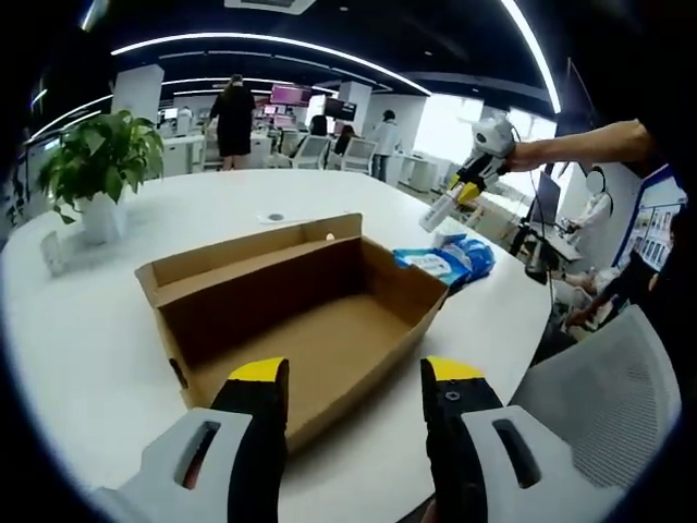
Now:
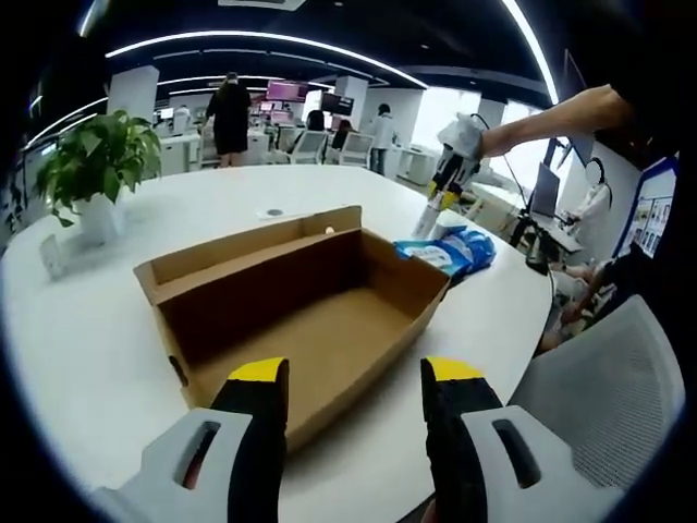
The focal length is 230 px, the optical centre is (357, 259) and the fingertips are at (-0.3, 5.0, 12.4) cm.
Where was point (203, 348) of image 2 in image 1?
[203, 350]
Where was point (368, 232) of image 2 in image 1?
[368, 240]
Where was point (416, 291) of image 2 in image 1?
[415, 299]
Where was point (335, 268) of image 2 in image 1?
[335, 275]
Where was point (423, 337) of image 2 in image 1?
[421, 344]
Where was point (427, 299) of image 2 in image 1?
[425, 307]
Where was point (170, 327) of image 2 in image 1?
[170, 329]
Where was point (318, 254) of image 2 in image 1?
[318, 261]
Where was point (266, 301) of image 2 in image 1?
[266, 305]
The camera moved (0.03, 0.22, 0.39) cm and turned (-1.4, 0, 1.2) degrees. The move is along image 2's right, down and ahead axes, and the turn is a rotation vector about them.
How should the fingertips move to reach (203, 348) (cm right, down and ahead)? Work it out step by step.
Match in image 1: (203, 350)
Lens distortion: too large to triangulate
Estimated depth ≈ 20.5 cm
Right of the camera ≈ -17.6 cm
Down from the camera ≈ 10.1 cm
Offset = (right, down, depth) - fingertips = (-17.6, 10.1, 20.5) - (-0.3, 5.0, 12.4) = (-17.3, 5.1, 8.1) cm
Would closing now pinch that exact spot? no
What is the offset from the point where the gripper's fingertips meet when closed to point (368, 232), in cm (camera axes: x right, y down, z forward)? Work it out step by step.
Match in image 1: (368, 240)
Lens distortion: small
Without the rotation = (368, 240) rotated by (1.4, 0, -1.2) degrees = (368, 234)
Shift in y = 234 - 232 = 2 px, too small to triangulate
Estimated depth ≈ 33.3 cm
Right of the camera = (x - centre x) · depth / focal length = (368 - 357) · 33.3 / 230 = 1.6 cm
Down from the camera = (y - centre y) · depth / focal length = (232 - 259) · 33.3 / 230 = -3.9 cm
Offset = (right, down, depth) - fingertips = (1.6, -3.9, 33.3) - (-0.3, 5.0, 12.4) = (1.9, -8.9, 20.9) cm
Would closing now pinch that exact spot? no
